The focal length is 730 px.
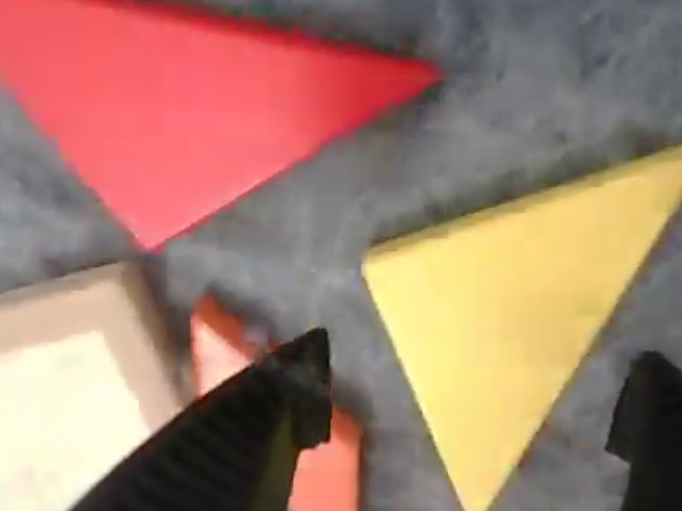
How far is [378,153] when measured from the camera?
0.477 feet

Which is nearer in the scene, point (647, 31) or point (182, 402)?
point (647, 31)

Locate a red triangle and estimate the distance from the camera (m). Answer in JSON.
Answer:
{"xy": [162, 94], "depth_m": 0.134}

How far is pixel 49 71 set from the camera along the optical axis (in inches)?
5.30

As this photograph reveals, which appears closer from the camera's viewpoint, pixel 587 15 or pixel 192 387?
pixel 587 15

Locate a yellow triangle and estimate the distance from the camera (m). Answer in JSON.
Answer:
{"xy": [524, 295], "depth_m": 0.147}

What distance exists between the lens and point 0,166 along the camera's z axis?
6.10 inches

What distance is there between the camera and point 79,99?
0.136 meters

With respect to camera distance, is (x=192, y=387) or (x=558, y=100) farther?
(x=192, y=387)

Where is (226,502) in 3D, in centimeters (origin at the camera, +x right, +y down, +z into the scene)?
(-1.4, 3.0, 9.0)

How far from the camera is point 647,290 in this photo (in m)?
0.157

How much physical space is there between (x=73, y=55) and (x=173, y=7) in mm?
20

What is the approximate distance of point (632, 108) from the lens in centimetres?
13.6

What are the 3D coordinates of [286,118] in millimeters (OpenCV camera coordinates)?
(-10, -25, 134)

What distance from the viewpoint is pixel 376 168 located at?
5.78 inches

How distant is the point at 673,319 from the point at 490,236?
0.165 ft

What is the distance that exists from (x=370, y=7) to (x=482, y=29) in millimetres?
21

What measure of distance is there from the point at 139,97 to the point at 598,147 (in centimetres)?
8.7

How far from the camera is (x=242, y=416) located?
0.106 m
